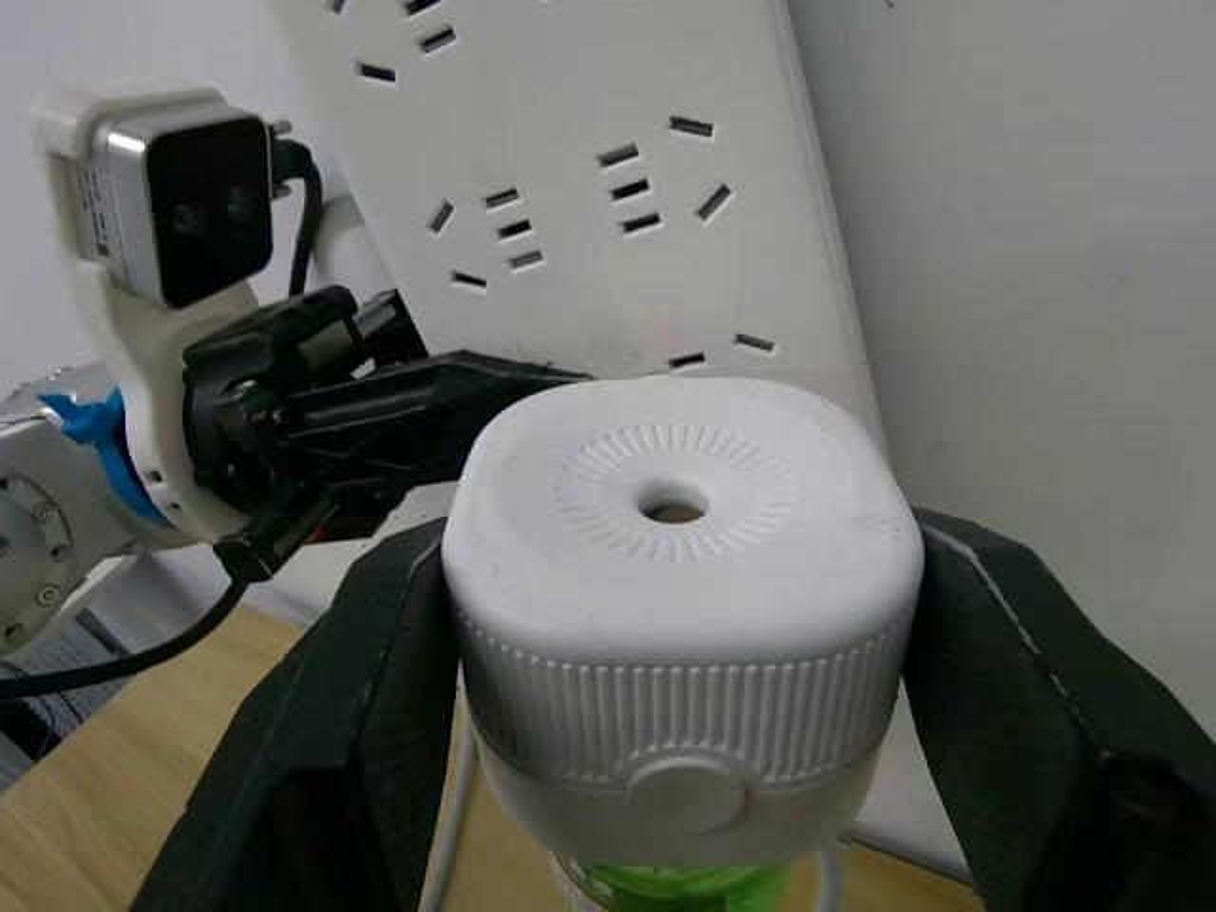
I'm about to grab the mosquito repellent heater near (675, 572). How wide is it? About 4.9 centimetres across.
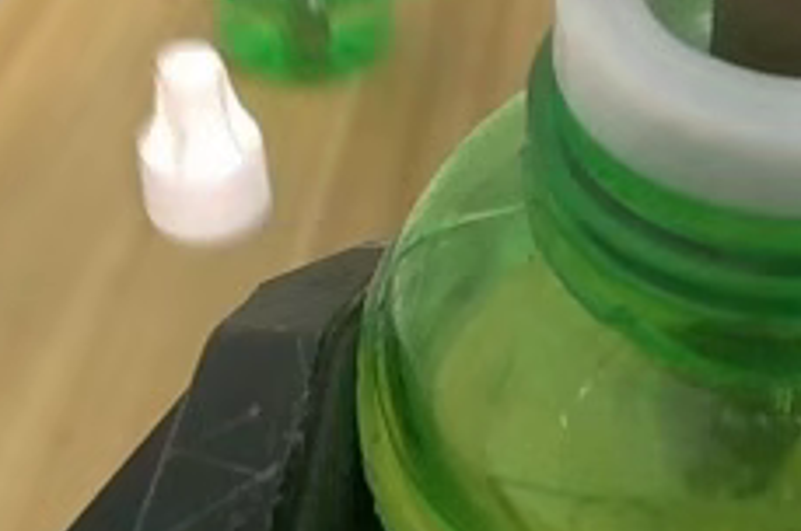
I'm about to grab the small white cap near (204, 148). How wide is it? About 2.5 centimetres across.
